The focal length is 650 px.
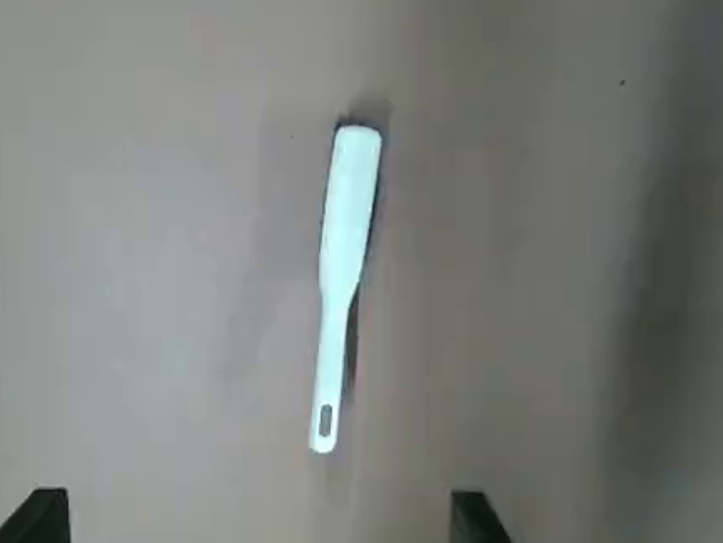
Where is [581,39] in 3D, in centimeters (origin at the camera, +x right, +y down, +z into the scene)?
(18.9, -20.0, 58.4)

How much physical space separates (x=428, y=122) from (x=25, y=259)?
387 mm

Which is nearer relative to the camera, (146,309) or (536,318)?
(146,309)

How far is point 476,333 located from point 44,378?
0.418 meters

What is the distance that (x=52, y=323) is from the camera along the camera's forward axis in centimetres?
58.6

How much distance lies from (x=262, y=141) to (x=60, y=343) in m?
0.271

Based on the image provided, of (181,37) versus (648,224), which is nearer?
(181,37)

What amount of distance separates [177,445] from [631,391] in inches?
17.68

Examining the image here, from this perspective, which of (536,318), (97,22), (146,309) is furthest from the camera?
(536,318)

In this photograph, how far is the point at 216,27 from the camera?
550mm

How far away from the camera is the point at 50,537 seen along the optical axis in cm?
12.4

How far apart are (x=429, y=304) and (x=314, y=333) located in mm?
111

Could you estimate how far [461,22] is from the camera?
57.1 cm

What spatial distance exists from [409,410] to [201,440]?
207 millimetres

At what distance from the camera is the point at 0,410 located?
1.958ft

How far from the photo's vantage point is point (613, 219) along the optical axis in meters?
0.619

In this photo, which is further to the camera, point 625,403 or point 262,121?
point 625,403

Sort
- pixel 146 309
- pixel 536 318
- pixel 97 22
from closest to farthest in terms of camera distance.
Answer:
pixel 97 22, pixel 146 309, pixel 536 318

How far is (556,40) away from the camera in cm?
58.2

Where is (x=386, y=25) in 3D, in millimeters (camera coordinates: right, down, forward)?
(20, -210, 565)

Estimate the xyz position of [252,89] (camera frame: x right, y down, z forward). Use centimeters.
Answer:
(-9.5, -15.9, 56.4)

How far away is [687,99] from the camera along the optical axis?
603mm

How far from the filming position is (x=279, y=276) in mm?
599
